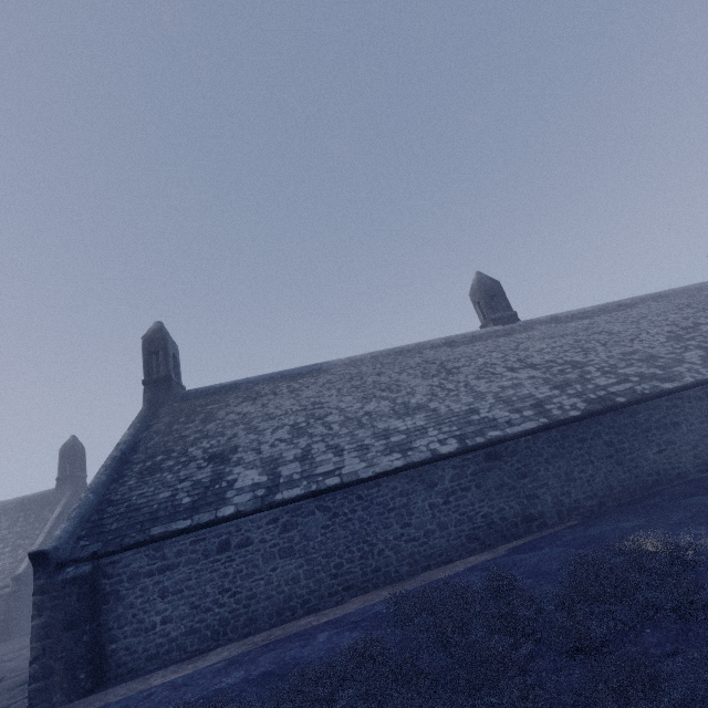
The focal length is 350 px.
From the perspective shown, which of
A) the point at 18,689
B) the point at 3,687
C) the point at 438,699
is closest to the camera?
the point at 438,699

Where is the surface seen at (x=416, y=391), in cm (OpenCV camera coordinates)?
(261, 155, 1477)

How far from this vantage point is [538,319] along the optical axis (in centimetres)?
2136

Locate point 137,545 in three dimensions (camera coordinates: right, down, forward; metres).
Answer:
(-5.63, 4.99, 9.21)

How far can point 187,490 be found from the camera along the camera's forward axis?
35.4 feet

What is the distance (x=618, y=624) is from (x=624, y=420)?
9.93 m

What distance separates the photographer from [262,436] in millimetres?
12992

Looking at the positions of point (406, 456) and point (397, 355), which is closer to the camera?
point (406, 456)

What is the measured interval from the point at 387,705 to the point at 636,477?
461 inches

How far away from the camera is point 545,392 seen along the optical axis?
13586 millimetres

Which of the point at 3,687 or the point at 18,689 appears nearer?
the point at 18,689

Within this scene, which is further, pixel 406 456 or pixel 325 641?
pixel 406 456

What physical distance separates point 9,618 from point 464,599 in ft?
92.7

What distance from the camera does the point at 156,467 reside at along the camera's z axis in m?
12.0

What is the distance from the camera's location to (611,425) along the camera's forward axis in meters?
12.2

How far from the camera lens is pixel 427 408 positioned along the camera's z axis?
44.1ft

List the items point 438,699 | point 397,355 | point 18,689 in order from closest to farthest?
point 438,699 < point 18,689 < point 397,355

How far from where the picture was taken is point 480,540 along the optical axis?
33.9 feet

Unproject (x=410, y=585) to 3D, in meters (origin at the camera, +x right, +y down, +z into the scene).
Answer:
(1.46, 5.94, 9.07)

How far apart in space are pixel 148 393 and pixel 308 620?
1218 centimetres

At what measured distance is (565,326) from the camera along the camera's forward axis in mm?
20266

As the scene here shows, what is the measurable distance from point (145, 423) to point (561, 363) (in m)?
18.1

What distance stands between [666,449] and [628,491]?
228 cm
